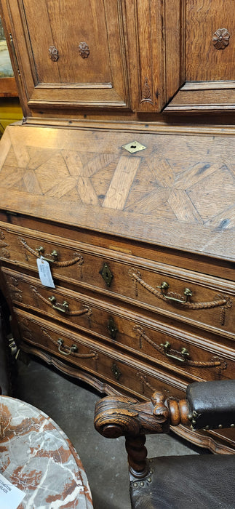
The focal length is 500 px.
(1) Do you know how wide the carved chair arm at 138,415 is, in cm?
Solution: 7.6 cm
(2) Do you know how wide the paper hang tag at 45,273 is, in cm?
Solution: 3.9 cm
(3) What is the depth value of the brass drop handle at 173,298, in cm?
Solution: 135.0 cm
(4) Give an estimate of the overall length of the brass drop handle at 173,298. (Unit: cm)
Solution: 9.3 cm
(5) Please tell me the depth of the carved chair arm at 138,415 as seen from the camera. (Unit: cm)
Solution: 108.9 cm
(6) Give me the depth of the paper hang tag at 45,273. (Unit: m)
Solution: 1.649 m
